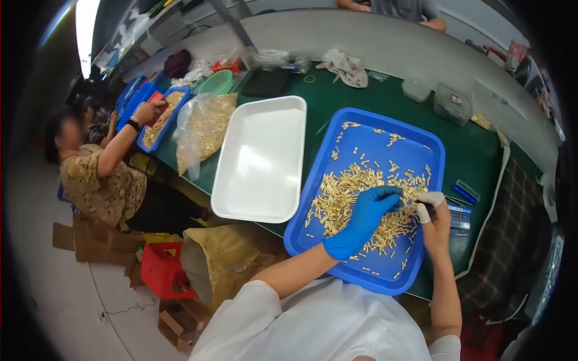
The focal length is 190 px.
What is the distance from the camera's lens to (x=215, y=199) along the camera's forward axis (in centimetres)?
46.4

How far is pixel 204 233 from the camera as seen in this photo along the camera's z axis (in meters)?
0.754

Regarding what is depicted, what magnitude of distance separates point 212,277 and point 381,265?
0.650 meters

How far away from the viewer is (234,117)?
1.716 feet

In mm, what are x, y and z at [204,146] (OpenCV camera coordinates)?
(-266, -130, 535)

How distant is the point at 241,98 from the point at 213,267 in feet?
2.216

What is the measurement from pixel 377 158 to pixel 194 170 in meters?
0.512

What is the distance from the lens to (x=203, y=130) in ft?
1.747

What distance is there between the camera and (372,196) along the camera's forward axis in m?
0.293

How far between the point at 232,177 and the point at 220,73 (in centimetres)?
46.4

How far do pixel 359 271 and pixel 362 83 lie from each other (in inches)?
20.01

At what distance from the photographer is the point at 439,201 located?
244 mm

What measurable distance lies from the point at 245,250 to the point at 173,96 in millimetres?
893

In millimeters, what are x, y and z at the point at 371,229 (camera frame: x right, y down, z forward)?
(137, 71, 279)

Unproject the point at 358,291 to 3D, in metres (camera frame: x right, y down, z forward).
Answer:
(0.133, 0.198, 0.292)

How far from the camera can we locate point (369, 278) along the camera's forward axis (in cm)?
32.6

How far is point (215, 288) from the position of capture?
26.06 inches

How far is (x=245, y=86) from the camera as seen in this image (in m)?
0.597
